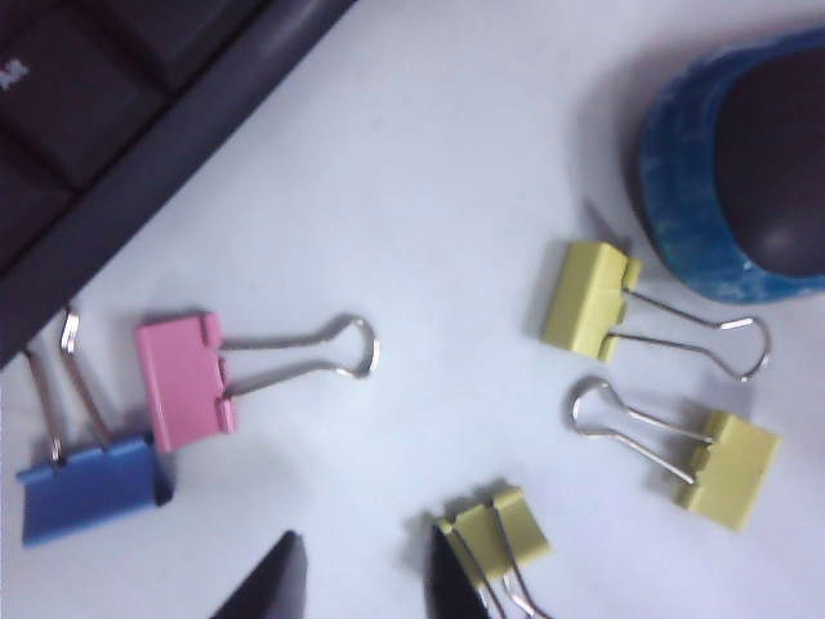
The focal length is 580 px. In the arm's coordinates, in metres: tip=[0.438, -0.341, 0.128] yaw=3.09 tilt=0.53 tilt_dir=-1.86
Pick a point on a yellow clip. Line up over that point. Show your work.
Yellow clip: at (500, 530)
Spot straight below the gripper: (358, 482)
Gap right in the picture ≈ 0.033 m
Gap up in the picture ≈ -0.010 m
Picture right, in the arm's axes = (cos(yaw), sin(yaw)) = (cos(3.09), sin(3.09)) = (-0.999, 0.052)
Picture up, in the arm's axes = (-sin(yaw), cos(yaw)) = (-0.052, -0.999)
Move = gap right * picture right + gap up * picture up = 0.033 * (-0.999, 0.052) + (-0.010) * (-0.052, -0.999) = (-0.032, 0.012) m
New position = tip + move = (0.438, -0.341) + (-0.032, 0.012) = (0.406, -0.329) m
Length of the move = sqrt((-0.032)^2 + 0.012^2) = 0.034 m
Lined up before the move (within 0.02 m)? 0.034 >= 0.02, so no
